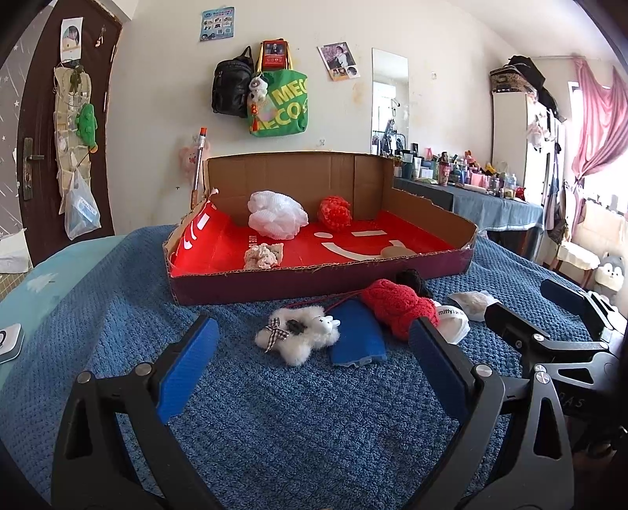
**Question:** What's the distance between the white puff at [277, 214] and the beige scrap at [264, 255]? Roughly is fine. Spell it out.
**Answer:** Twelve centimetres.

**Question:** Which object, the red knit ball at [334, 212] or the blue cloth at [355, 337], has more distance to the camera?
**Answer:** The red knit ball.

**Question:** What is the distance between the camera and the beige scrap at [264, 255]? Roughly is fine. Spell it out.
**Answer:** Twenty-six centimetres.

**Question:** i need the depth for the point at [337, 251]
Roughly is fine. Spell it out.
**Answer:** Thirty-four centimetres.

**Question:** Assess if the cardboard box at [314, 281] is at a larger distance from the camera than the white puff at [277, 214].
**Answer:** No.

